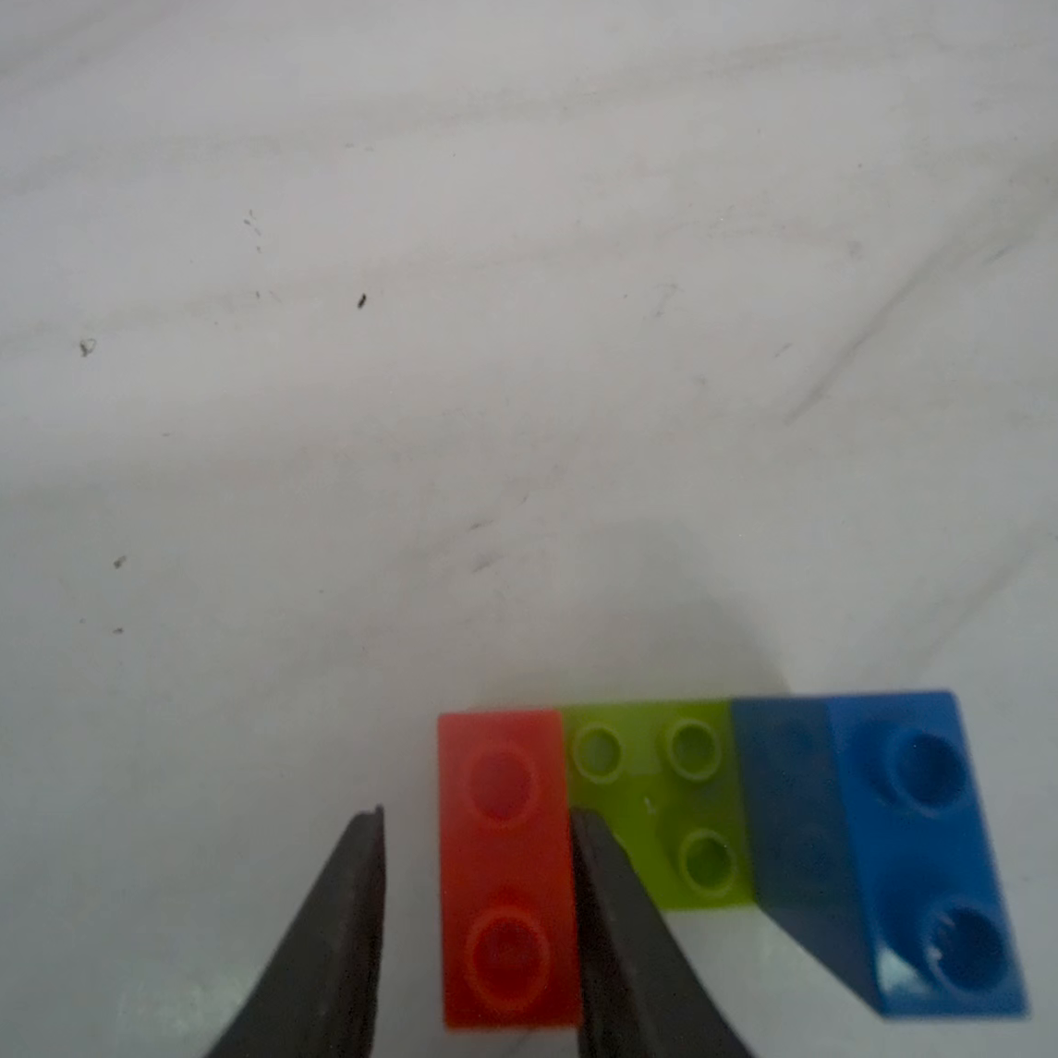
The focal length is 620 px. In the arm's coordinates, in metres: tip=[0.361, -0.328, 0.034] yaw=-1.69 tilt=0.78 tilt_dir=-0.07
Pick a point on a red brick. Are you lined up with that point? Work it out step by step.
Red brick: pixel (501, 870)
Spot straight below the gripper: (478, 849)
Error right in the picture ≈ 0.004 m
Error up in the picture ≈ 0.002 m
Picture right, in the arm's axes = (cos(yaw), sin(yaw)) = (cos(-1.69), sin(-1.69)) = (-0.119, -0.993)
Picture up, in the arm's axes = (-sin(yaw), cos(yaw)) = (0.993, -0.119)
Move = error right * picture right + error up * picture up = 0.004 * (-0.119, -0.993) + 0.002 * (0.993, -0.119) = (0.002, -0.004) m
Target = tip + move = (0.361, -0.328) + (0.002, -0.004) = (0.363, -0.332) m
Length of the move = sqrt(0.002^2 + (-0.004)^2) = 0.004 m
Lined up (within 0.02 m)? 0.004 < 0.02, so yes
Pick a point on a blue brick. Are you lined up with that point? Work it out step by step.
Blue brick: pixel (914, 850)
Spot straight below the gripper: (478, 849)
Error right in the picture ≈ 0.049 m
Error up in the picture ≈ 0.005 m
Picture right, in the arm's axes = (cos(yaw), sin(yaw)) = (cos(-1.69), sin(-1.69)) = (-0.119, -0.993)
Picture up, in the arm's axes = (-sin(yaw), cos(yaw)) = (0.993, -0.119)
Move = error right * picture right + error up * picture up = 0.049 * (-0.119, -0.993) + 0.005 * (0.993, -0.119) = (-0.001, -0.049) m
Target = tip + move = (0.361, -0.328) + (-0.001, -0.049) = (0.360, -0.377) m
Length of the move = sqrt((-0.001)^2 + (-0.049)^2) = 0.049 m
Lined up (within 0.02 m)? 0.049 >= 0.02, so no
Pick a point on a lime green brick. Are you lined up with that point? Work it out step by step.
Lime green brick: pixel (655, 801)
Spot straight below the gripper: (478, 849)
Error right in the picture ≈ 0.029 m
Error up in the picture ≈ 0.005 m
Picture right, in the arm's axes = (cos(yaw), sin(yaw)) = (cos(-1.69), sin(-1.69)) = (-0.119, -0.993)
Picture up, in the arm's axes = (-sin(yaw), cos(yaw)) = (0.993, -0.119)
Move = error right * picture right + error up * picture up = 0.029 * (-0.119, -0.993) + 0.005 * (0.993, -0.119) = (0.002, -0.029) m
Target = tip + move = (0.361, -0.328) + (0.002, -0.029) = (0.363, -0.357) m
Length of the move = sqrt(0.002^2 + (-0.029)^2) = 0.029 m
Lined up (within 0.02 m)? 0.029 >= 0.02, so no
